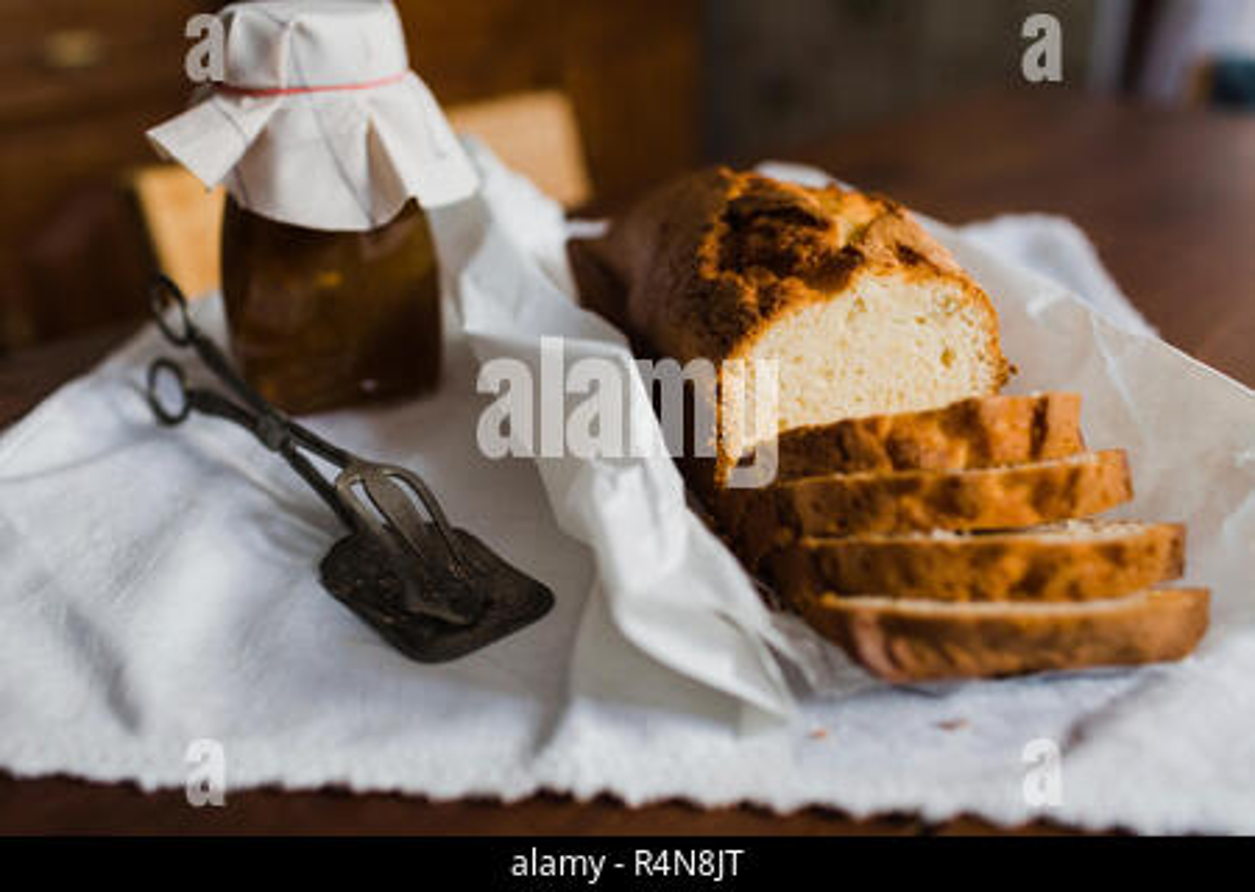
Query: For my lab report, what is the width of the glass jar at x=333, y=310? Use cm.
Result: To fit around the glass jar at x=333, y=310, the fingers should spread 8.1 cm.
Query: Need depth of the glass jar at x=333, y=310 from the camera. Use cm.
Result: The picture puts the glass jar at x=333, y=310 at a depth of 60.2 cm.
